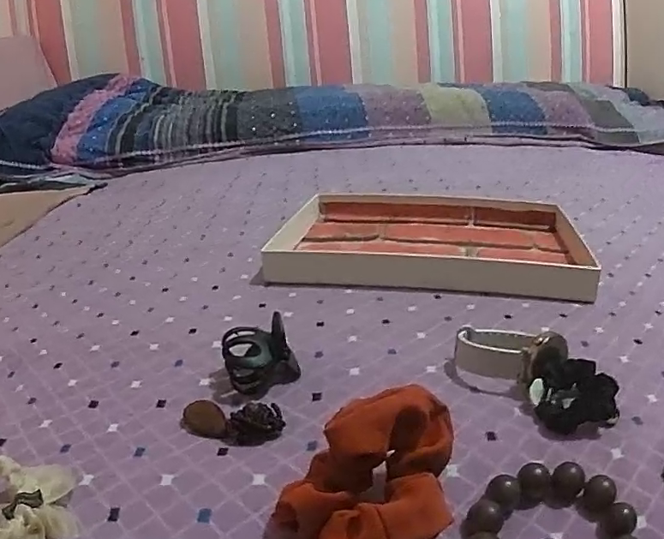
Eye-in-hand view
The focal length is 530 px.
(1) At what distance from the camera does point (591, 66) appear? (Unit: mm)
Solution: 1860 mm
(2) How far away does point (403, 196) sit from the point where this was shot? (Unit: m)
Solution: 0.714 m
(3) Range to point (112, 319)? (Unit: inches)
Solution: 18.4 in
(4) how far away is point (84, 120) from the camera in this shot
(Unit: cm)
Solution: 139.2 cm
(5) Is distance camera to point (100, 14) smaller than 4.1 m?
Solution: Yes
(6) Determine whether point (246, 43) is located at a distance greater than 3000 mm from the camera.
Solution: No
